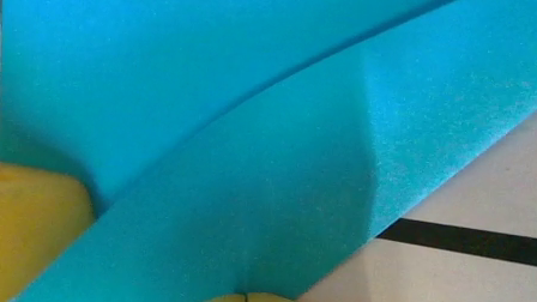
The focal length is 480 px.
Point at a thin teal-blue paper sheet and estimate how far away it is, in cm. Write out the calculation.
Location: (263, 112)
Opposite edges: (0, 121), (496, 138)
Size in pixels = sqrt((496 - 0)^2 + (138 - 121)^2) = 496 px
Physical size ≈ 8.4 cm
Depth = focal length * physical size / size in pixels = 480 * 8.4 / 496 = 8.1 cm
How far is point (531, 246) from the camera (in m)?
0.065
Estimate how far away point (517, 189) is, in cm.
6.5
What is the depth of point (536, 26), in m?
0.058
